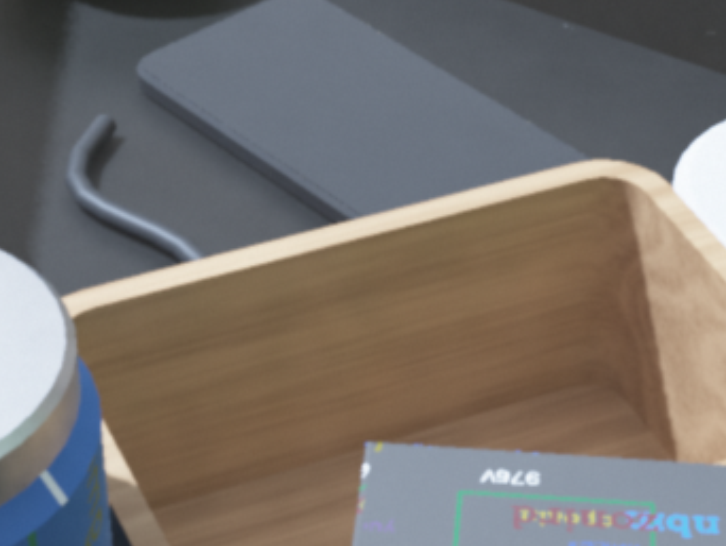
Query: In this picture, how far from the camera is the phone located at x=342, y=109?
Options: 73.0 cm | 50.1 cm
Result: 73.0 cm
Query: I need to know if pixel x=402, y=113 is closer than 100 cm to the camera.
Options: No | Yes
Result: Yes
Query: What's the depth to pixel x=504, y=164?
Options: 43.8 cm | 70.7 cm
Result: 70.7 cm
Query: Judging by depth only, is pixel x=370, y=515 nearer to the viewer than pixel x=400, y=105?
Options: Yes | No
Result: Yes
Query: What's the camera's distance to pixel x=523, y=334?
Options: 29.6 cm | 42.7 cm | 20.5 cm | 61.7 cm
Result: 61.7 cm
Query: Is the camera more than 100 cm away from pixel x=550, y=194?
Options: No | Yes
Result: No
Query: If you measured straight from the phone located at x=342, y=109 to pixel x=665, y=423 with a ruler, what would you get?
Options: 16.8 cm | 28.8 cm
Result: 16.8 cm
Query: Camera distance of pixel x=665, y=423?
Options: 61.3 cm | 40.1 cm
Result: 61.3 cm
